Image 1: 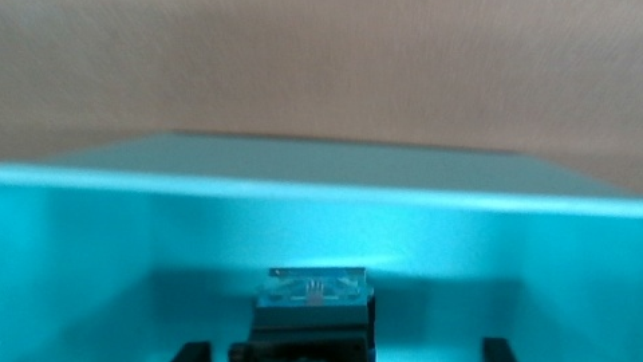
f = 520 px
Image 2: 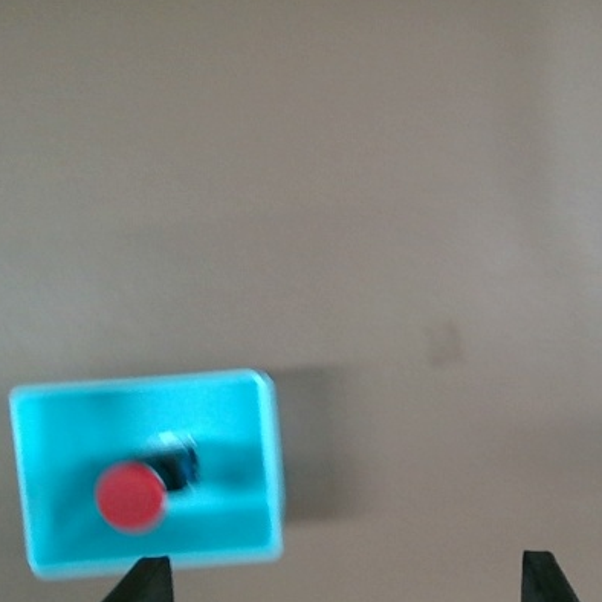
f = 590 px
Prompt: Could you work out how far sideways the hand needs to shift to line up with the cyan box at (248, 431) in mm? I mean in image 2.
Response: left 88 mm

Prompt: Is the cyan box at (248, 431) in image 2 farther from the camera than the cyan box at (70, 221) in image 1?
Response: yes

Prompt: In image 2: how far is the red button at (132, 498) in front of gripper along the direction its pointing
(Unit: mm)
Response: approx. 164 mm

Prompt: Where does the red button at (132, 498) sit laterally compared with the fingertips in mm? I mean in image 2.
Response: left 134 mm

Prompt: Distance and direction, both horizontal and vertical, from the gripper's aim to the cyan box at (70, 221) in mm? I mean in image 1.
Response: left 68 mm, up 50 mm

